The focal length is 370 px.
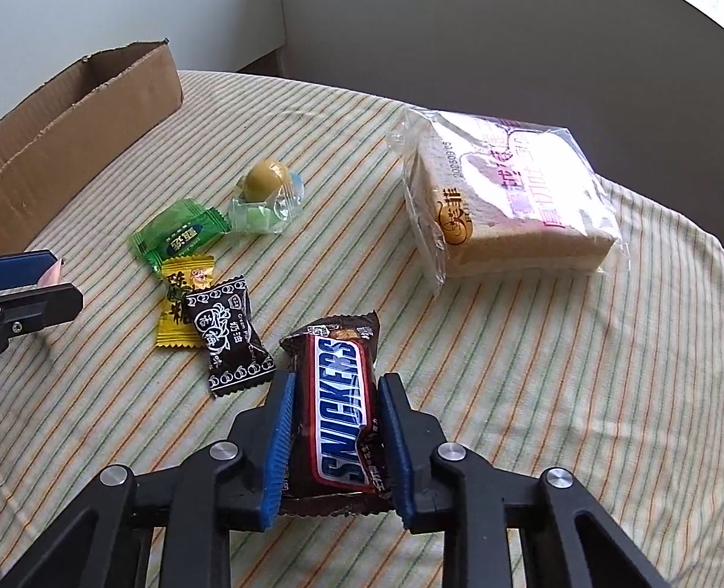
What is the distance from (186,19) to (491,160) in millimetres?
578

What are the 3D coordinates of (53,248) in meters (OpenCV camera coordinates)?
(-0.203, -0.030, 0.177)

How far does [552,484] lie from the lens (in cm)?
6.5

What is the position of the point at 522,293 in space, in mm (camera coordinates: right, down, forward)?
(79, 0, 168)

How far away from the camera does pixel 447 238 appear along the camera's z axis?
14.3 cm

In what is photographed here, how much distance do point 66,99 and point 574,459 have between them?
0.511 metres

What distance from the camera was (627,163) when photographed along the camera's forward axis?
0.521m

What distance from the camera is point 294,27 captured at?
62.1 centimetres

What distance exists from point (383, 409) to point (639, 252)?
199 millimetres

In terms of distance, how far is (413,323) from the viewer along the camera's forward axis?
0.158 m

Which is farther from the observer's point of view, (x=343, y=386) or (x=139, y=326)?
(x=139, y=326)

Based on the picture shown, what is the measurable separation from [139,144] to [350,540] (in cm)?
29.8

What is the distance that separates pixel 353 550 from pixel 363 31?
75.9 cm

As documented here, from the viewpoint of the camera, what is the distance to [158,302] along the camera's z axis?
0.526 feet

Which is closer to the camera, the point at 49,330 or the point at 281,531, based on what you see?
the point at 281,531

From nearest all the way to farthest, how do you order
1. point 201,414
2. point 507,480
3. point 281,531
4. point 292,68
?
point 507,480 < point 281,531 < point 201,414 < point 292,68

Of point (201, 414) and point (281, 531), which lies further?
point (201, 414)

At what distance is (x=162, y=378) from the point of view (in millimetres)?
138

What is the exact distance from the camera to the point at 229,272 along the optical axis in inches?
6.73

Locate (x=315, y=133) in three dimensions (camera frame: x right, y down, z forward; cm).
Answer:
(-3.0, -11.1, 23.3)

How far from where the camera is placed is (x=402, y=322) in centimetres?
15.9

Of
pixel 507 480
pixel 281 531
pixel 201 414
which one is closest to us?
pixel 507 480

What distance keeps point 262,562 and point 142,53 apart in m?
0.382
